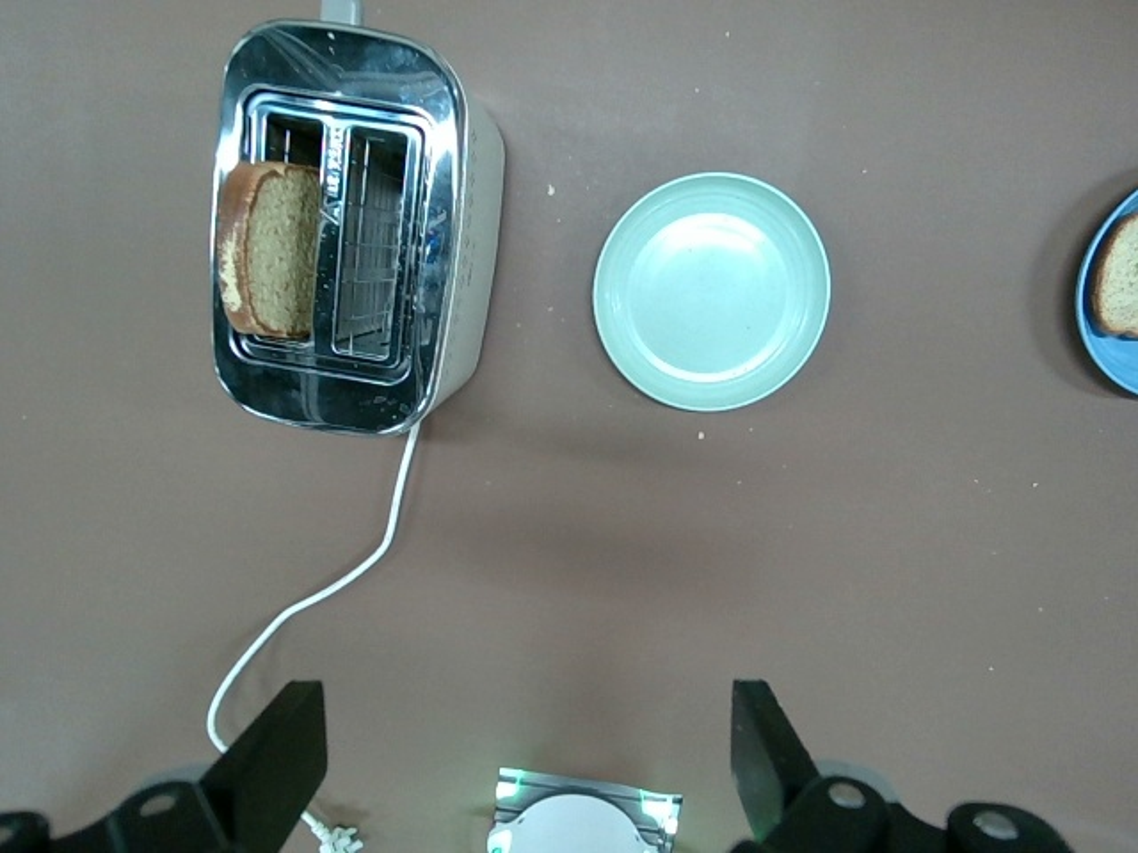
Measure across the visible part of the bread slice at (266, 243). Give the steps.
Physical size ≈ 10.0 cm
Opposite edges: (260, 334), (272, 162)
Apparent size = √((272 - 260)² + (334 - 162)²) = 172 px
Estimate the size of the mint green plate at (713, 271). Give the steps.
Physical size ≈ 19.8 cm
Opposite edges: (712, 173), (712, 409)
Apparent size = 409 - 173 = 236 px
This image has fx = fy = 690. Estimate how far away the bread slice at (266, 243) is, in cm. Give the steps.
Depth = focal length · physical size / apparent size = 690 · 10.0 / 172 = 40.1 cm
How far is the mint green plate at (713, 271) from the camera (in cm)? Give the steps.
Depth = focal length · physical size / apparent size = 690 · 19.8 / 236 = 57.9 cm
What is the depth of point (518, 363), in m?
0.625
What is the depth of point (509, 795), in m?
0.739
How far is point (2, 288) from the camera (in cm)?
62.8
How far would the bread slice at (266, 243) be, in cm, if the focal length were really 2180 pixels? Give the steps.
Depth = focal length · physical size / apparent size = 2180 · 10.0 / 172 = 126.7 cm
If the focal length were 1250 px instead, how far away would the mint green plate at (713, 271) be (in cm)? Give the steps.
Depth = focal length · physical size / apparent size = 1250 · 19.8 / 236 = 104.9 cm
